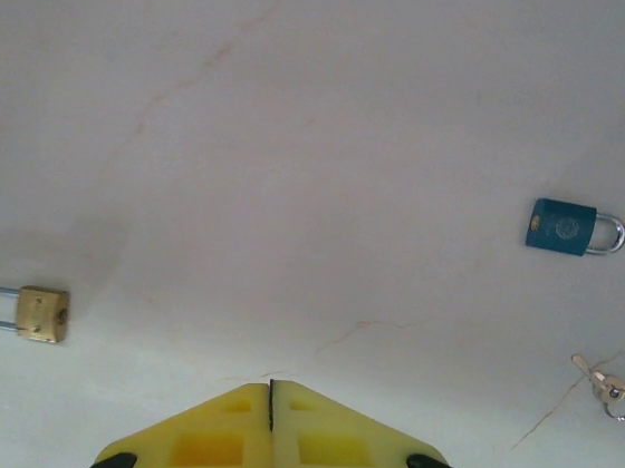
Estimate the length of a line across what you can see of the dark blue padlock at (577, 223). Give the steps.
Physical size ≈ 2.4 cm
Edge pixels: (572, 254), (581, 205)
Apparent size = sqrt((581 - 572)^2 + (254 - 205)^2) = 50 px
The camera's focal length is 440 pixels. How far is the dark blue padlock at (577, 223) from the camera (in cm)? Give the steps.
Distance = focal length * physical size / apparent size = 440 * 2.4 / 50 = 21.1 cm
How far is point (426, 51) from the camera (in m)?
0.22
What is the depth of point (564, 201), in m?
0.22
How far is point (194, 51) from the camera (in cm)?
23.8
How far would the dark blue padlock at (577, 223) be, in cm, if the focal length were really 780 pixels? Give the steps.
Distance = focal length * physical size / apparent size = 780 * 2.4 / 50 = 37.4 cm
